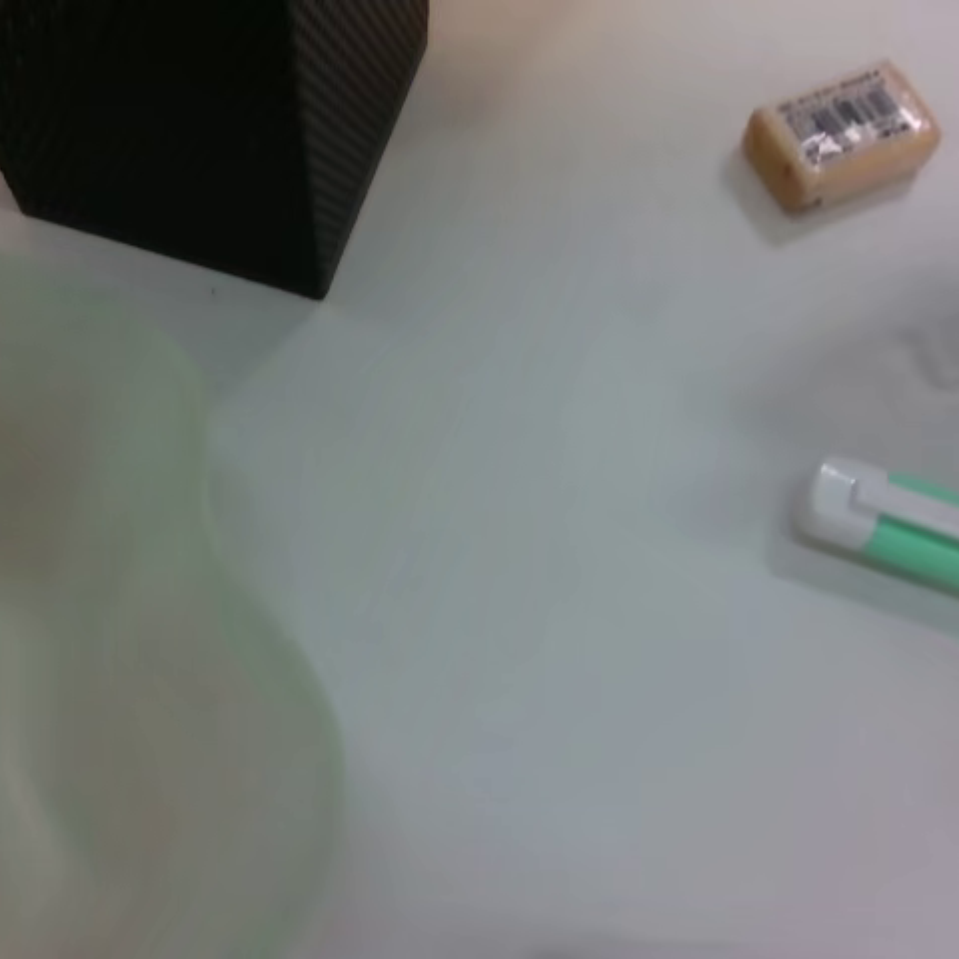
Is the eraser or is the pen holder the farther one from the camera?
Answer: the eraser
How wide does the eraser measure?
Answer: 1.0 in
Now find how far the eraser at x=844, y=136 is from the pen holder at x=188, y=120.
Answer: 5.4 in
